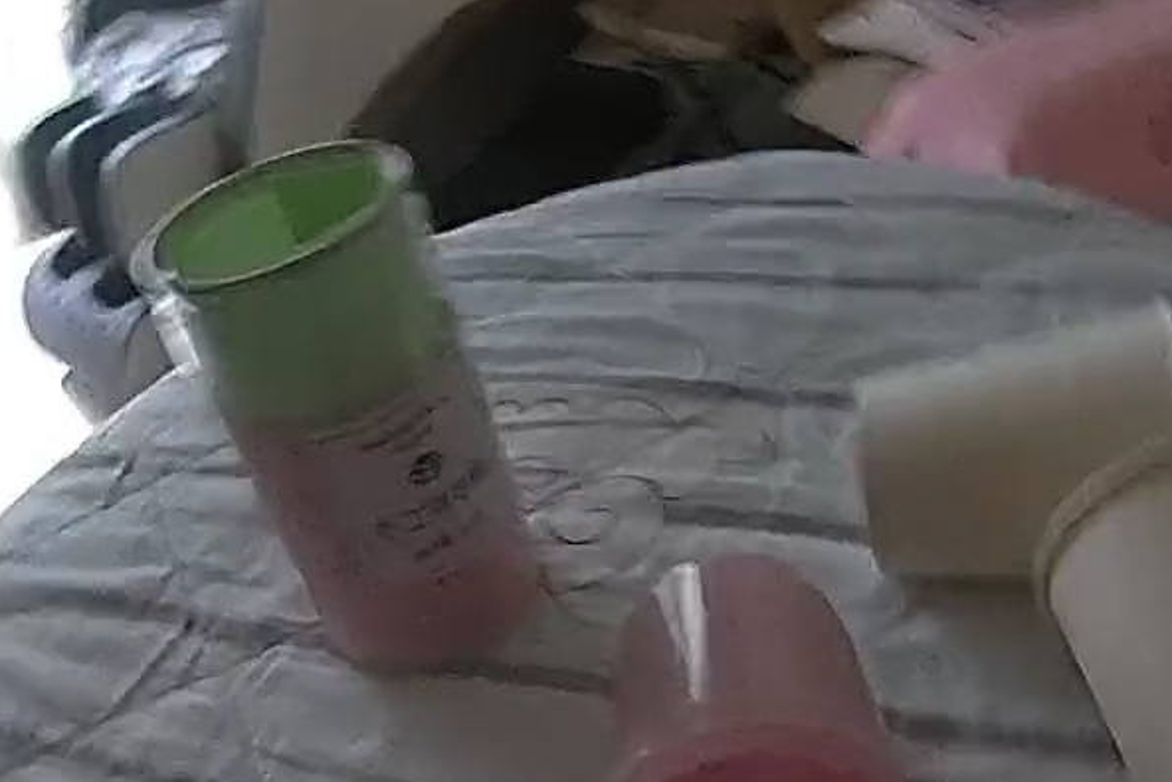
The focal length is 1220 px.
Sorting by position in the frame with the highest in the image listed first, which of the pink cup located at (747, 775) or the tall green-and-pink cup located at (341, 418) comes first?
the tall green-and-pink cup
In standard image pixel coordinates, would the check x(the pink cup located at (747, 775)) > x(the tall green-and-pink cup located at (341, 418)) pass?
yes
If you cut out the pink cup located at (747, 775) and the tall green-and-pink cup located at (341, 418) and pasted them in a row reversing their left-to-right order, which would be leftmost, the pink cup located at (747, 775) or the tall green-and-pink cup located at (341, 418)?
the pink cup
